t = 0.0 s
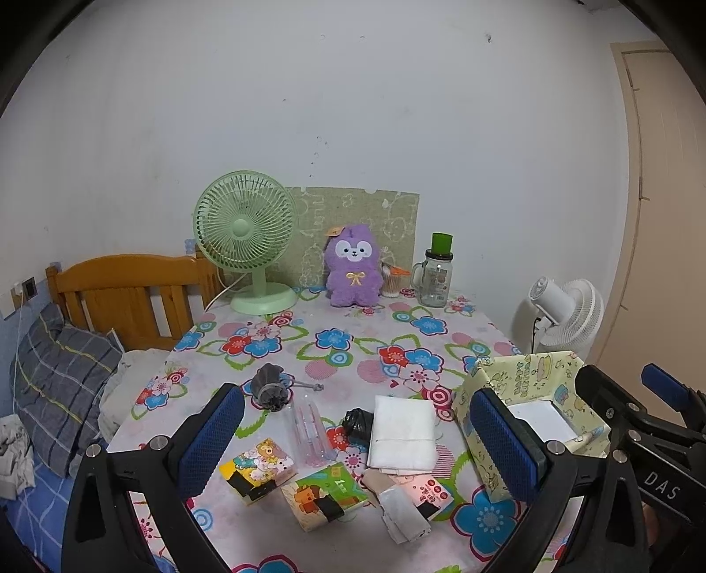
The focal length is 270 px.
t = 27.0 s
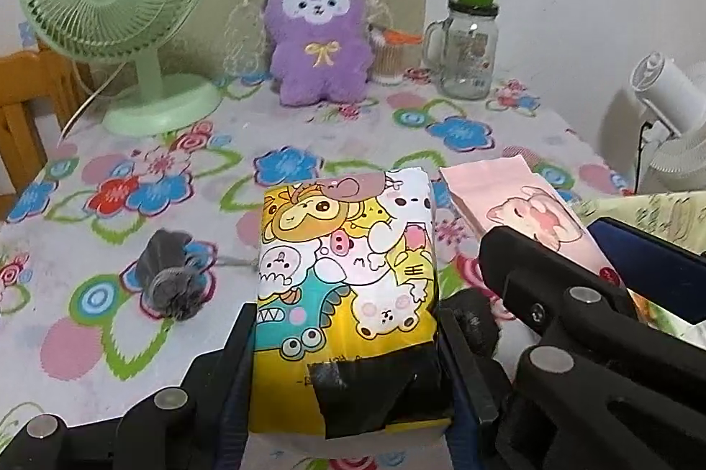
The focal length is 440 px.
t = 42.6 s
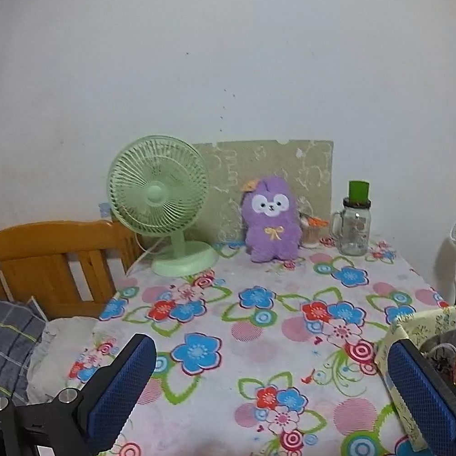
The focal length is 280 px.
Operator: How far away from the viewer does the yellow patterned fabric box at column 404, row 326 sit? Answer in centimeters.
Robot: Roughly 32.8 cm from the viewpoint.
